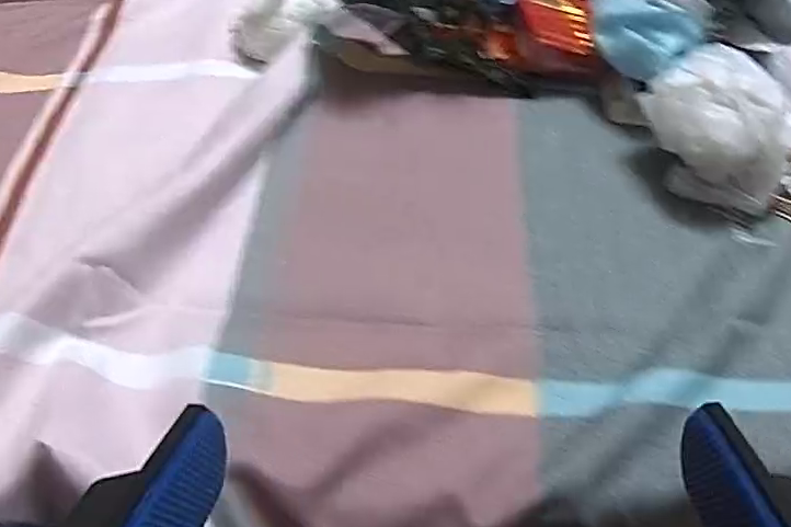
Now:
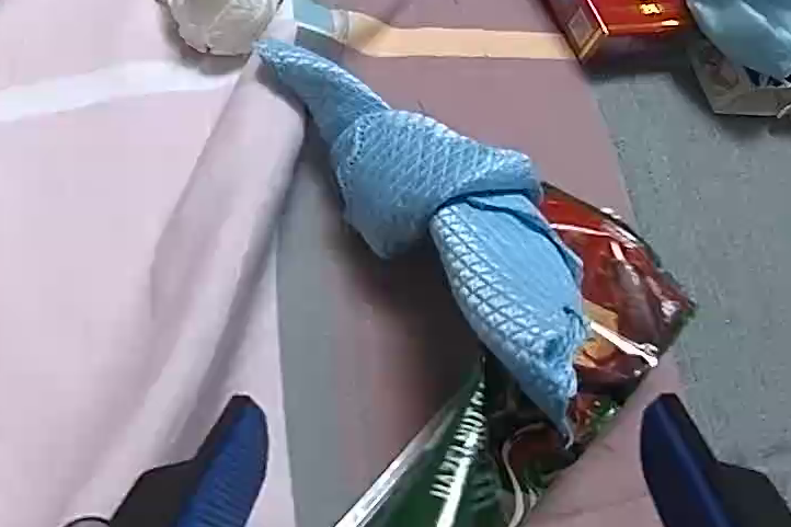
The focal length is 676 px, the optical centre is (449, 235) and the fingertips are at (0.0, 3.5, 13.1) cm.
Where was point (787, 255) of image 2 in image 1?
[650, 209]
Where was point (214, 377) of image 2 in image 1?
[209, 199]
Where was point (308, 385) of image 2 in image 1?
[267, 223]
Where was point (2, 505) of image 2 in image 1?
[59, 250]
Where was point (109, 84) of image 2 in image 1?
[191, 69]
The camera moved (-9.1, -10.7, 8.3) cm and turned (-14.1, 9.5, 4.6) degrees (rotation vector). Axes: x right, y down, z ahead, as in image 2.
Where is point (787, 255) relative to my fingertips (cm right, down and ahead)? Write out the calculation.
Match in image 1: (650, 209)
Lens distortion: too large to triangulate
Depth by eye ~ 24.2 cm
Right of the camera ~ 13.3 cm
Down from the camera ~ 0.8 cm
Offset = (right, down, depth) - fingertips = (13.3, 0.8, 24.2) - (0.0, 3.5, 13.1) = (13.3, -2.7, 11.1) cm
Would closing now pinch that exact spot? no
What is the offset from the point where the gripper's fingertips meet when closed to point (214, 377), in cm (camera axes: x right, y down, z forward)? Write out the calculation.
Match in image 1: (209, 199)
Lens distortion: noticeable, but triangulation still works here
Without the rotation = (209, 199) rotated by (14.1, -9.5, -4.6) degrees = (49, 43)
Parallax in y = 43 - 377 = -334 px
Pixels from centre = 43 - 235 = -192 px
Depth = (focal length * move down - pixels from centre * move ahead) / parallax = (676 * (-10.7) - (-192) * 8.3) / (-334) = (-7233.2 - (-1593.6)) / (-334) = -5639.6 / (-334) = 16.9 cm
Right of the camera ~ -6.3 cm
Down from the camera ~ 3.8 cm
Offset = (right, down, depth) - fingertips = (-6.3, 3.8, 16.9) - (0.0, 3.5, 13.1) = (-6.3, 0.3, 3.8) cm
Would closing now pinch that exact spot? no
